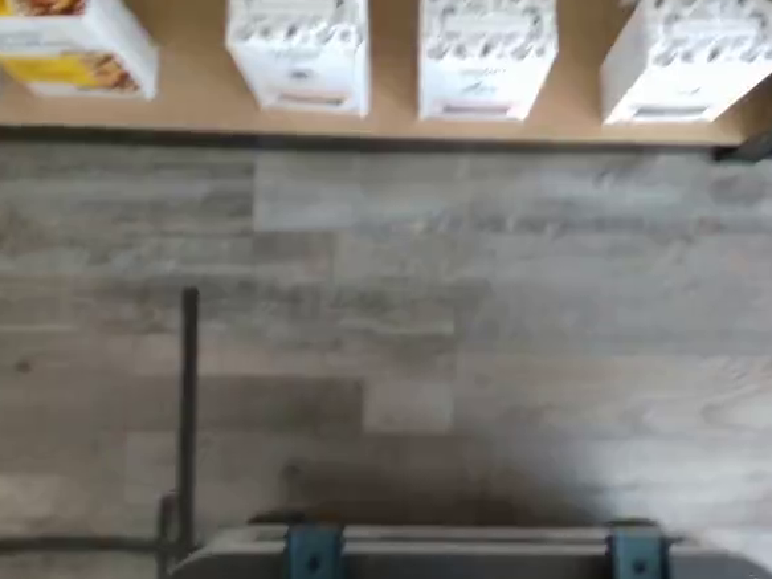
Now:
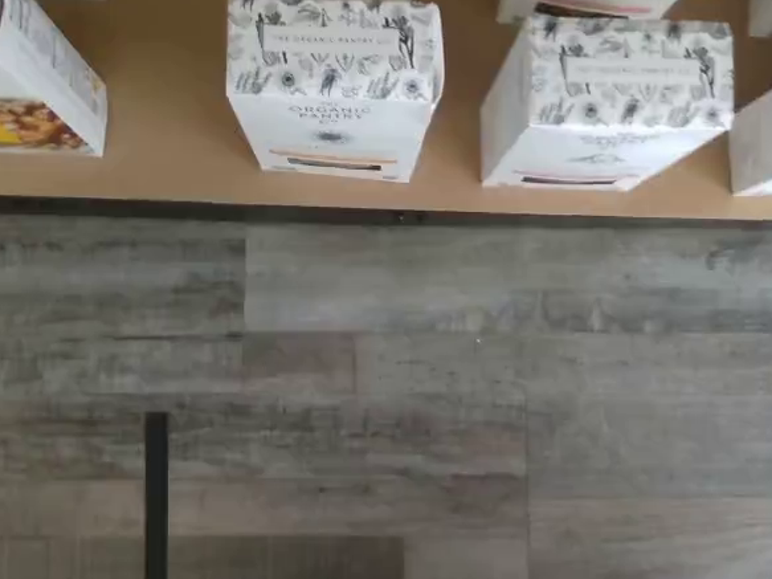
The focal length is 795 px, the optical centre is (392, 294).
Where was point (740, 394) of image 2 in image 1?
[618, 278]
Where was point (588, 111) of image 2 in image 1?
[459, 51]
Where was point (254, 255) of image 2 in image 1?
[261, 174]
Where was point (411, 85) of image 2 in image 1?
[343, 34]
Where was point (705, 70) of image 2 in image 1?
[535, 21]
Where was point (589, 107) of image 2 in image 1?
[460, 48]
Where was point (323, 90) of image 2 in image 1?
[288, 38]
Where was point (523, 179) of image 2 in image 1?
[443, 110]
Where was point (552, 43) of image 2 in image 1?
[436, 4]
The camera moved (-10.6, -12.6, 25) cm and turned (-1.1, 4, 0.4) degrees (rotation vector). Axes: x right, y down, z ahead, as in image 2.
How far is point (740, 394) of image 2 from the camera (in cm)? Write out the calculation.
Match in image 1: (618, 278)
Lens distortion: small
With the camera's turn undone = (618, 278) rotated by (1.1, -4, -0.4) degrees = (559, 262)
Shift in x = 559 - 740 = -181 px
Pixels from centre = 559 - 392 = 167 px
Depth = (focal length · move right - pixels from centre · move ahead) / shift = (795 · (-10.6) - 167 · 25) / (-181) = (-8427 - 4175) / (-181) = -12602 / (-181) = 69.6 cm
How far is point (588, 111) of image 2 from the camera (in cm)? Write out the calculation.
Match in image 1: (459, 51)
Lens distortion: small
With the camera's turn undone = (459, 51) rotated by (1.1, -4, -0.4) degrees = (402, 35)
Shift in x = 402 - 588 = -186 px
Pixels from centre = 402 - 392 = 10 px
Depth = (focal length · move right - pixels from centre · move ahead) / shift = (795 · (-10.6) - 10 · 25) / (-186) = (-8427 - 250) / (-186) = -8677 / (-186) = 46.7 cm
